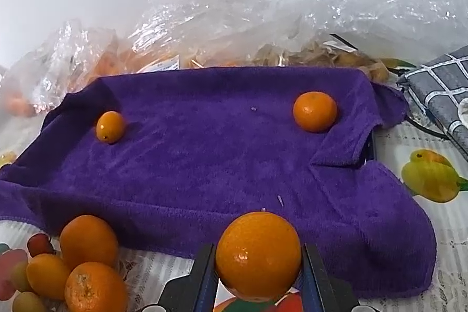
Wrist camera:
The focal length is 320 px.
Question: The large orange near (259, 250) is fixed. To meet it, should the purple towel near (213, 146) go farther from the camera or closer to the camera? Reply with one of those two words.
Answer: Closer.

Question: In image coordinates, must the large orange near (259, 250) move up or down to reach the purple towel near (213, 146)?
Answer: Up.

Question: In the robot's view, is the large orange near (259, 250) wider than 4.8 cm? True or false?
Answer: False.

